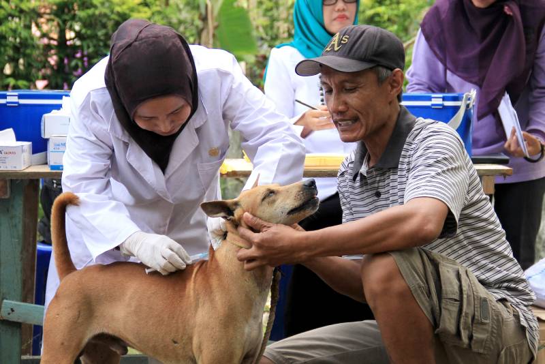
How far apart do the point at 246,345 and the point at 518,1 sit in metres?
2.58

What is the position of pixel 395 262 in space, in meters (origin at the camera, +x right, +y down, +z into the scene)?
(0.41, 0.27, 2.48)

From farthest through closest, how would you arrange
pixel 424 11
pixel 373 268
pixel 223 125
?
1. pixel 424 11
2. pixel 223 125
3. pixel 373 268

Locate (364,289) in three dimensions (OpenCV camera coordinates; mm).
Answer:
(320, 374, 2580)

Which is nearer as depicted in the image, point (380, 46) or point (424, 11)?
point (380, 46)

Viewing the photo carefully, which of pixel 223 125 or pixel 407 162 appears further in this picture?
pixel 223 125

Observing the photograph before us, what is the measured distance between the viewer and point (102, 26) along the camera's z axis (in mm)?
7168

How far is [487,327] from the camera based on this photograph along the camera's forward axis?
258 cm

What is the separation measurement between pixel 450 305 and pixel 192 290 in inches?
37.6

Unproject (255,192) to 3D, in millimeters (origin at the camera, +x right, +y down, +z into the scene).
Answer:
(-62, 39, 2750)

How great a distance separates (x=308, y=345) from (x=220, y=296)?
502mm

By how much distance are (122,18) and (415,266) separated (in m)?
5.45

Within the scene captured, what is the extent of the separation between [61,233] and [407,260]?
1.39m

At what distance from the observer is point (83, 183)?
3.02 metres

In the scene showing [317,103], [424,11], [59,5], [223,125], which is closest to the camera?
[223,125]

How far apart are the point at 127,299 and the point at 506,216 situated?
238cm

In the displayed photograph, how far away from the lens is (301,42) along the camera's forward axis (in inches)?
167

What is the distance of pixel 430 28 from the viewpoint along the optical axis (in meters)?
4.34

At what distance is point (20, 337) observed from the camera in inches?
155

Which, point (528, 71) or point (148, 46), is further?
point (528, 71)

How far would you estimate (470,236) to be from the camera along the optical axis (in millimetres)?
2717

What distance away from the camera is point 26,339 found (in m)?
4.36

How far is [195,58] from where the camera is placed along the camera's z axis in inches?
126
